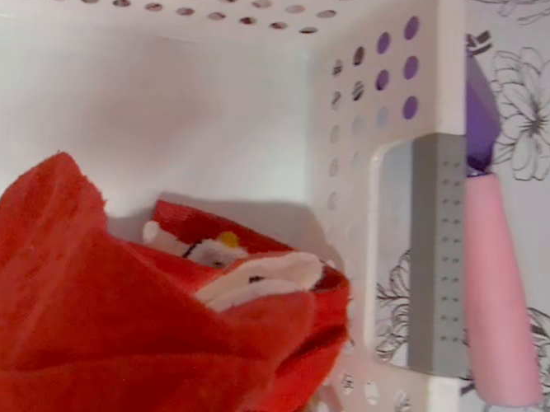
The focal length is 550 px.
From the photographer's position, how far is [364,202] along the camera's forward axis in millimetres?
259

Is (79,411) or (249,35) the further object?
(249,35)

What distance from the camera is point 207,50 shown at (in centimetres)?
28.1

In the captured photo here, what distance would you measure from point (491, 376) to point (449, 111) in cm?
13.6

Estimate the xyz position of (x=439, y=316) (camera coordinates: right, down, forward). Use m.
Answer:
(0.051, 0.035, 0.222)

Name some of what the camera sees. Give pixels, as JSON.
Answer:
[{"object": "plain red sock", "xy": [70, 338]}]

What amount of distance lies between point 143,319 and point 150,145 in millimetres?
193

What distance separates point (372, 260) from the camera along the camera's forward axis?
0.831 feet

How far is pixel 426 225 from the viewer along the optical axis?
0.228 m

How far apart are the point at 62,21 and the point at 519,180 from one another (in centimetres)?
24.7

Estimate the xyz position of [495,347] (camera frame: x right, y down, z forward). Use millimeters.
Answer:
(92, 60, 306)

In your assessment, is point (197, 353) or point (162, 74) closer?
point (197, 353)

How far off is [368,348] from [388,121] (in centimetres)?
8.5

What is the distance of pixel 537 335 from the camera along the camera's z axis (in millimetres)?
345

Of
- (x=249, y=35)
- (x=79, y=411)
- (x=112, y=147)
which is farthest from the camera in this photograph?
(x=249, y=35)

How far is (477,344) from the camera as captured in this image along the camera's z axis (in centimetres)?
31.1

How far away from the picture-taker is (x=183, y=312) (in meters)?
0.084

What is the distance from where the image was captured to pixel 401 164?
0.270 m
